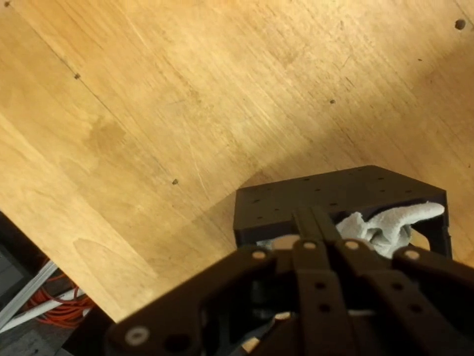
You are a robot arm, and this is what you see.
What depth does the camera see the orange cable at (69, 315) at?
around 1269 mm
